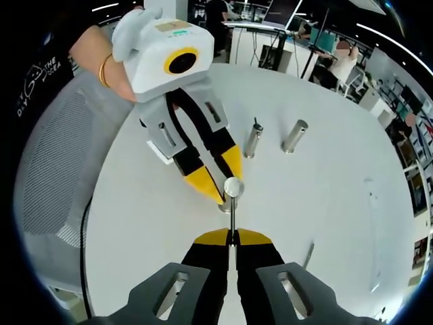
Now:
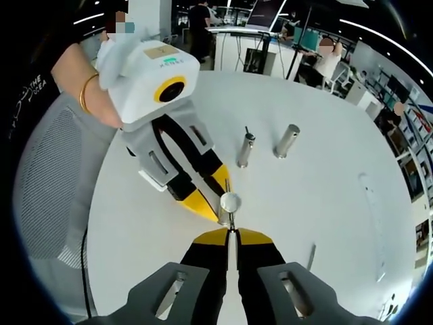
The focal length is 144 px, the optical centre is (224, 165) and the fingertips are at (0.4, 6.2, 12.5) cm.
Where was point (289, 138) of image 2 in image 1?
[297, 133]
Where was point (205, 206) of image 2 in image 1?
[210, 186]
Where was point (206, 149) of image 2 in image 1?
[219, 127]
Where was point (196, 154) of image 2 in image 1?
[208, 130]
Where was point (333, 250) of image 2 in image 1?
[331, 251]
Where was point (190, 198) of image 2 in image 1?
[195, 174]
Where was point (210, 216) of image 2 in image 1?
[215, 196]
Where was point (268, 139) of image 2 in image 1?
[276, 133]
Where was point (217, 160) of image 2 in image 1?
[230, 139]
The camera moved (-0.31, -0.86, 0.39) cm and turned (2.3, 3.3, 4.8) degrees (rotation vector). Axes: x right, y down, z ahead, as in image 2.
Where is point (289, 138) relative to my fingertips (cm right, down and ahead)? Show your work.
Same point in image 1: (297, 133)
Lens distortion: too large to triangulate
Depth by eye: about 20.2 cm
Right of the camera: about 10.0 cm
Down from the camera: about -4.2 cm
From the fingertips = (right, down, depth) - fingertips = (10.0, -4.2, 20.2) - (0.4, 6.2, 12.5) = (9.6, -10.4, 7.7) cm
Would closing now pinch that exact spot? no
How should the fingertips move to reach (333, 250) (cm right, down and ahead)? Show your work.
Same point in image 1: (331, 251)
Lens distortion: too large to triangulate
Depth by eye: about 15.2 cm
Right of the camera: about 17.7 cm
Down from the camera: about 13.8 cm
From the fingertips = (right, down, depth) - fingertips = (17.7, 13.8, 15.2) - (0.4, 6.2, 12.5) = (17.3, 7.6, 2.7) cm
Would closing now pinch that exact spot? no
